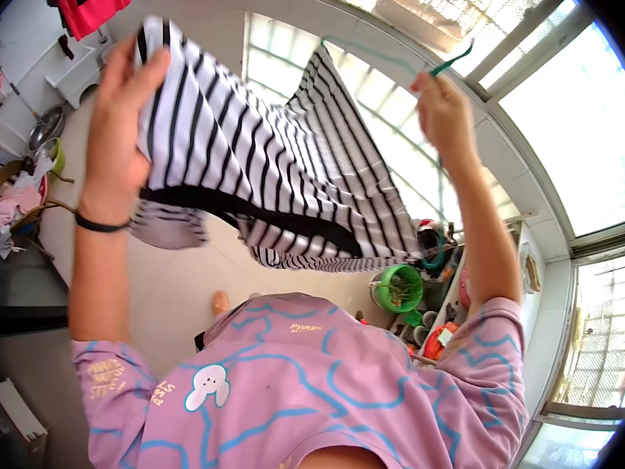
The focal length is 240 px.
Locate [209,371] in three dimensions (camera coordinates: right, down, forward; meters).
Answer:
(-0.111, 0.151, 0.218)

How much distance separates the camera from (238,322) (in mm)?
337

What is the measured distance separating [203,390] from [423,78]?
430mm

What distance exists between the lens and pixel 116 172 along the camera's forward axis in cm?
13.7

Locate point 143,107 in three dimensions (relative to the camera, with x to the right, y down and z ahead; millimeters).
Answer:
(-122, -97, 129)

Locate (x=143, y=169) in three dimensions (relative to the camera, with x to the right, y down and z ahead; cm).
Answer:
(-14.6, -5.9, 16.9)

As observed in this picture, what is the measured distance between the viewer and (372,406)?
0.170 metres

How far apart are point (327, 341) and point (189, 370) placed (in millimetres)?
168

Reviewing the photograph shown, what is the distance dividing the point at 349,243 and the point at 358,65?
88.7 centimetres

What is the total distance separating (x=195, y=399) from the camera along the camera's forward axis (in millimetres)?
183

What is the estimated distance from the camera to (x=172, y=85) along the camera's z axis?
5.53 inches

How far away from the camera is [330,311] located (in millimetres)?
367

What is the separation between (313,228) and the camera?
1.092 feet

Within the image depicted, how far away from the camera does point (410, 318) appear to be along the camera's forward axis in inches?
47.60

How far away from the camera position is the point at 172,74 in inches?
5.32

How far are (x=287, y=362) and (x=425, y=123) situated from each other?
0.304m
